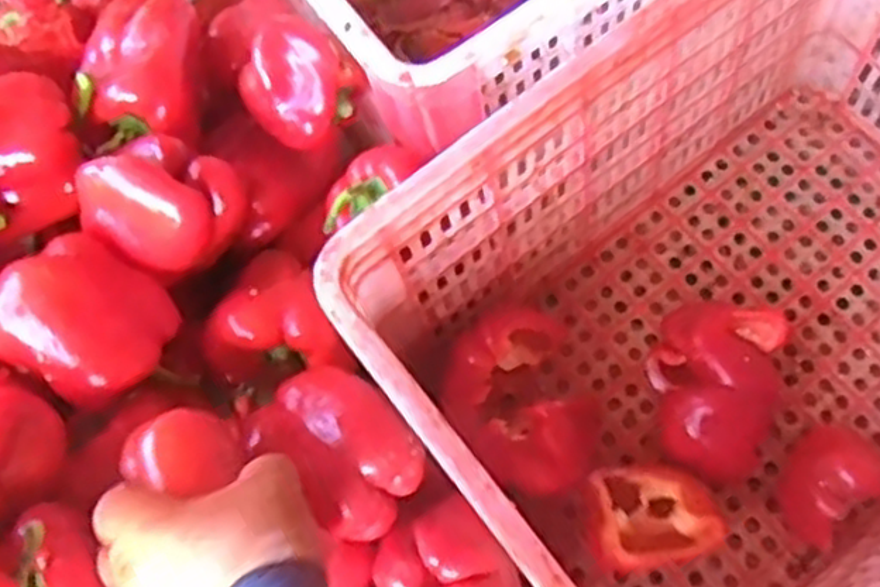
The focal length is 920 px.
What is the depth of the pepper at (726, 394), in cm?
73.6
